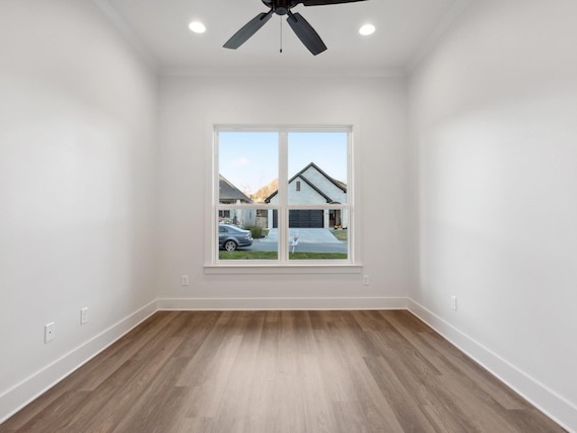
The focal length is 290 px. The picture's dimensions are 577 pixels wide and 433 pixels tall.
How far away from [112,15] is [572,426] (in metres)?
4.29

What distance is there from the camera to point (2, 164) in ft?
5.37

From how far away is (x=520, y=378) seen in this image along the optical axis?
1826mm

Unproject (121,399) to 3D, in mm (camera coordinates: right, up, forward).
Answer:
(-1023, -1119, 1811)

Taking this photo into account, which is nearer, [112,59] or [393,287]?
[112,59]

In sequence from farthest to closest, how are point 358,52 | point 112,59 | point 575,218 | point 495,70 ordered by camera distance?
point 358,52
point 112,59
point 495,70
point 575,218

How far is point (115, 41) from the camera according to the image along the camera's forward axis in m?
2.69

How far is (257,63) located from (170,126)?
127 cm

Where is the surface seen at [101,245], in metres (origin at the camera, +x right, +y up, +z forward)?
(-1.57, -0.25, 2.50)

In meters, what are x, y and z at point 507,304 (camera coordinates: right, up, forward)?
(1.49, -0.60, 1.96)

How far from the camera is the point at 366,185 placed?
356 centimetres

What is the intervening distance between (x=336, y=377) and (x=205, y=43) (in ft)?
10.9

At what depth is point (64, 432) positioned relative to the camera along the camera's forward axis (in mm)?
1529

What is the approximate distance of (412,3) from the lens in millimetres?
2470

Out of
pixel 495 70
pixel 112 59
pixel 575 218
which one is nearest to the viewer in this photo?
pixel 575 218

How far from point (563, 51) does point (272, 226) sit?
116 inches

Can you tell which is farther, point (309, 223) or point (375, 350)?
point (309, 223)

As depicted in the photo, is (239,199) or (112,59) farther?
(239,199)

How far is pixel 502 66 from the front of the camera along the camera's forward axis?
2.01 metres

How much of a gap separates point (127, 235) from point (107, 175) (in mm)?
625

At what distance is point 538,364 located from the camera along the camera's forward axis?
1.71 meters

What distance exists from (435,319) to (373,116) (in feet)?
7.89

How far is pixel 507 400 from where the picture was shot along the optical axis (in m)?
1.76
